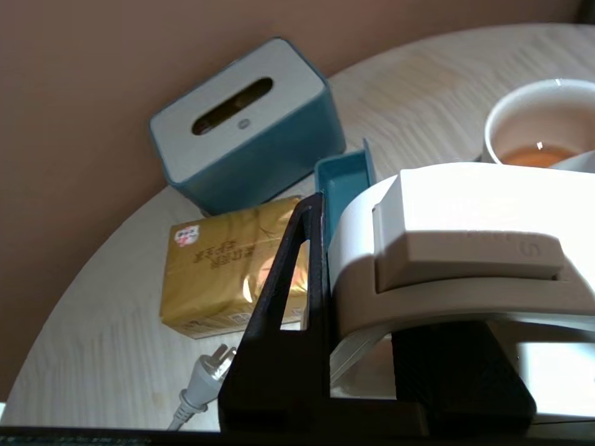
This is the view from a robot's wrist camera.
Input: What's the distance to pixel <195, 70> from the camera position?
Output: Pixel <195, 70> sits 41.4cm from the camera.
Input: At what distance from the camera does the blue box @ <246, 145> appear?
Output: From the viewpoint of this photo, the blue box @ <246, 145> is 34.5cm away.
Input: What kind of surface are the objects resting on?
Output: A pale wood-grain tabletop
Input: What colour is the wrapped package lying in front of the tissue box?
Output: The wrapped package is gold.
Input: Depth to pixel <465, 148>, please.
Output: The camera is separated from pixel <465, 148> by 41.1cm.
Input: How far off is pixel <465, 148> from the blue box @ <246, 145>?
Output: The estimated distance from pixel <465, 148> to the blue box @ <246, 145> is 22.9cm.
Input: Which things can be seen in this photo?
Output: There is a tissue box, a wrapped package, a power plug, a cup holding some liquid, a small open tray, and black and white gripper parts.
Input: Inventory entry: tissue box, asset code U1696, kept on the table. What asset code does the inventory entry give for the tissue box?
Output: U1696
